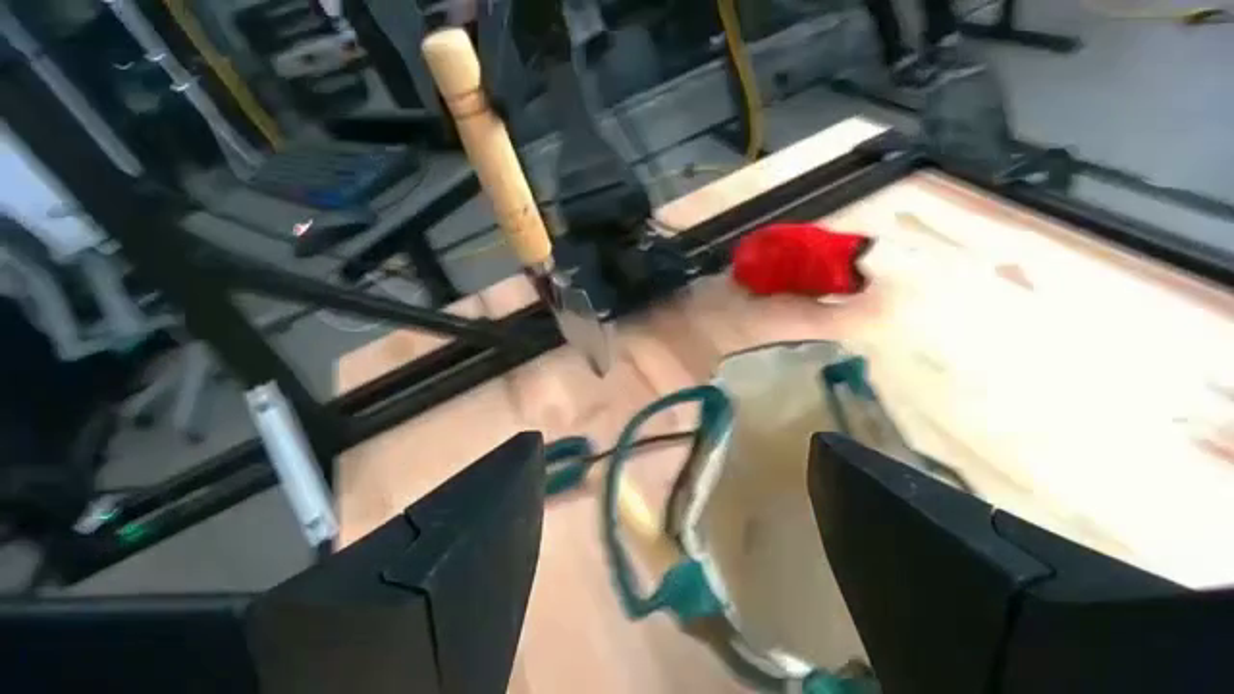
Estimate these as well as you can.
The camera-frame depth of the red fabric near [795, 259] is 588 mm.
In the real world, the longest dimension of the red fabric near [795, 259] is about 115 mm.
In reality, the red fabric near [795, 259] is 66 mm wide.
